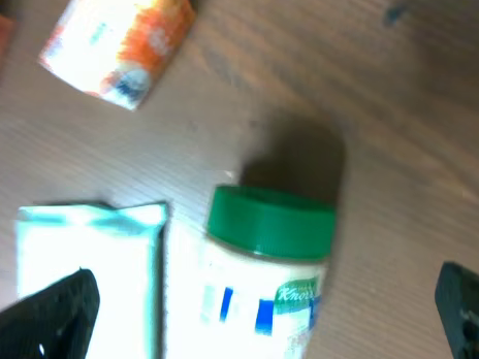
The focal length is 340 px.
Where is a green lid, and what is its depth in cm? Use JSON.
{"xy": [269, 222], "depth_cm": 15.2}
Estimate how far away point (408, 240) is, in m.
0.22
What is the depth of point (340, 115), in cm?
21.4
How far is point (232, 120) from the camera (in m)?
0.22
